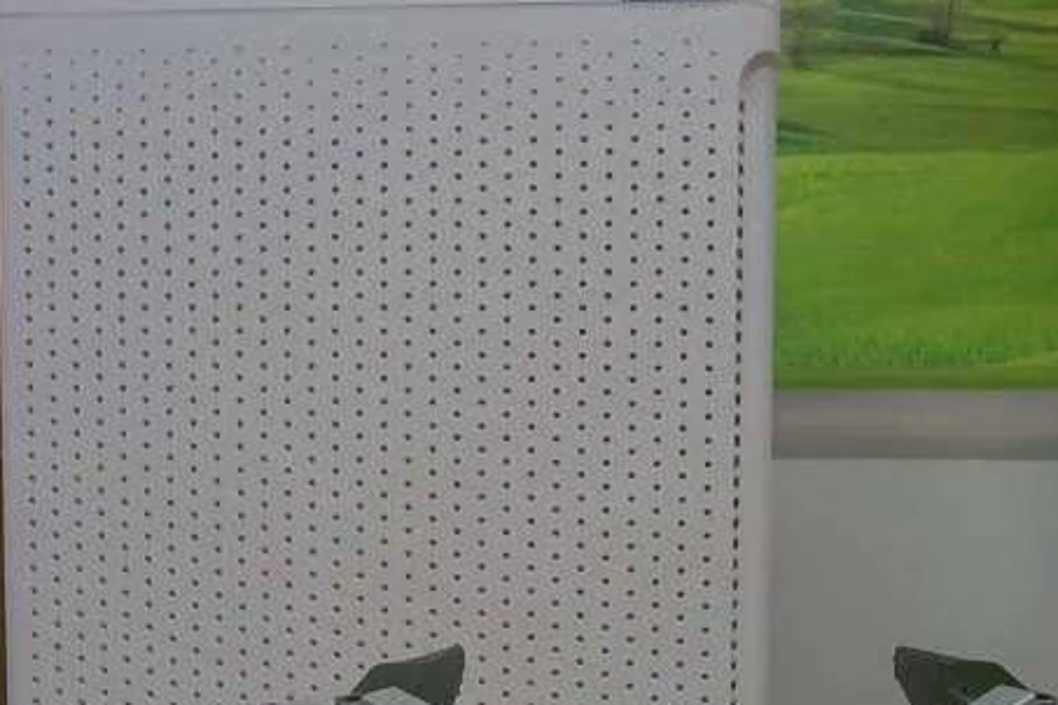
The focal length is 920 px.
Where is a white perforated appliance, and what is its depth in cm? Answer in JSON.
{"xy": [388, 236], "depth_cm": 62.3}
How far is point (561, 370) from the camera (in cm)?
62.0
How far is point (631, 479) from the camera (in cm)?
62.1
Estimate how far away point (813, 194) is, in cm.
112.0
